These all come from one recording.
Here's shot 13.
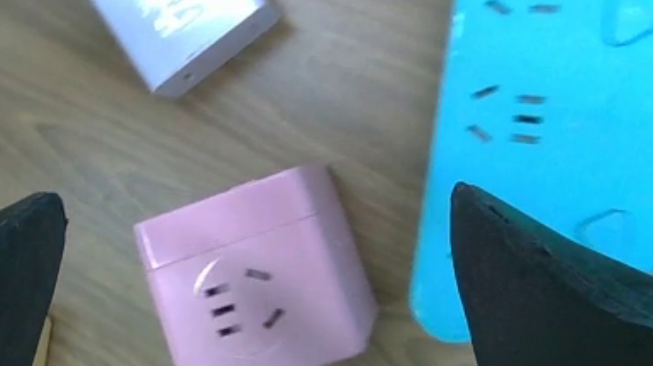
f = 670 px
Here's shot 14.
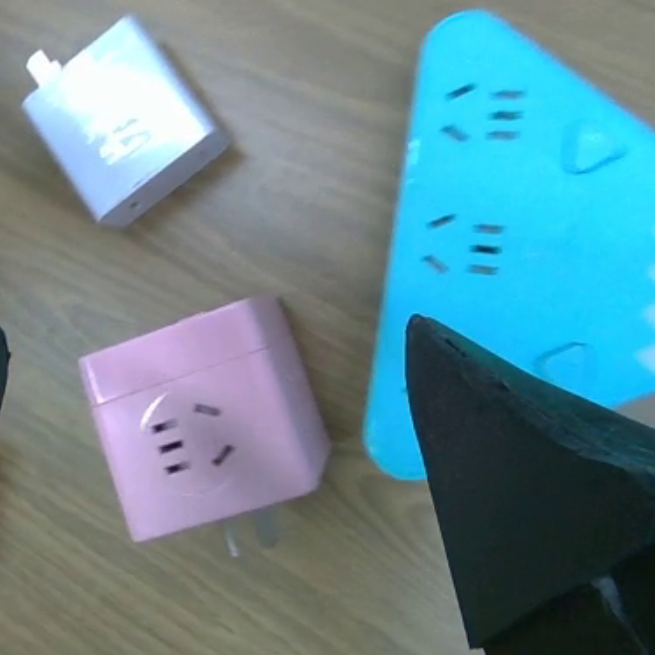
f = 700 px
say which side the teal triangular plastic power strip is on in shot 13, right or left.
Right
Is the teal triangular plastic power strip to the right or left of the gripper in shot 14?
Right
